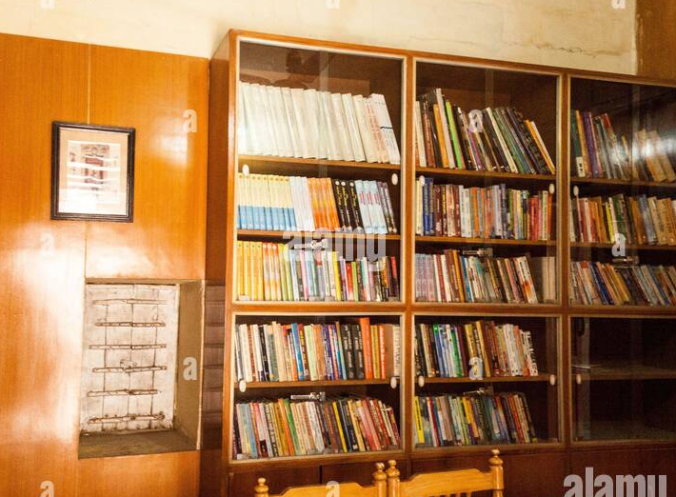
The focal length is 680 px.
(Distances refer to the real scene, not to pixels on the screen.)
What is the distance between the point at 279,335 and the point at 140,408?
87 centimetres

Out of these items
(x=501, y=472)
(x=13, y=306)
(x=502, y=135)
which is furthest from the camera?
(x=502, y=135)

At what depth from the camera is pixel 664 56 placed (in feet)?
13.7

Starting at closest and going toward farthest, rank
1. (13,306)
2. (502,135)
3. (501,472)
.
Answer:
(501,472)
(13,306)
(502,135)

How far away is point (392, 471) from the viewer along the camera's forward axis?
7.86ft

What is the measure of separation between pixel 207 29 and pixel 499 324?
2105mm

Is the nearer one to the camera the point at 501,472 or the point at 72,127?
the point at 501,472

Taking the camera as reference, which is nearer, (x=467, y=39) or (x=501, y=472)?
(x=501, y=472)

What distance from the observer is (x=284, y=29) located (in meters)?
3.67

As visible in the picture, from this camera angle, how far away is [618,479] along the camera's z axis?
3.50 metres

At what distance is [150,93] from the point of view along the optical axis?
3.30m

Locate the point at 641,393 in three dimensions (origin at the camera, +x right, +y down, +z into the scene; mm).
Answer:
(1664, 800, 3723)

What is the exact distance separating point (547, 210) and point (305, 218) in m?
1.30

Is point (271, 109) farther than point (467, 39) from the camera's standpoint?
No

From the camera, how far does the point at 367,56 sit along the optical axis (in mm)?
3346

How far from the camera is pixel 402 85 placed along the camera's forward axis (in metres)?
3.36

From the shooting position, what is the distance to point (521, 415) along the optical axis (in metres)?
3.47

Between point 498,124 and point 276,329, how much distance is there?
1588mm

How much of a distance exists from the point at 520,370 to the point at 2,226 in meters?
2.57

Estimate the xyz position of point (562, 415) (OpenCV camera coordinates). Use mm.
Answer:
(1144, 855, 3452)

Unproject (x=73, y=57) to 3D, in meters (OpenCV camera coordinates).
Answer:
(-1.22, -0.87, 3.20)

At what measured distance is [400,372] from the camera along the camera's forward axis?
322 centimetres

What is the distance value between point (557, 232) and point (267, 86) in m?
1.65
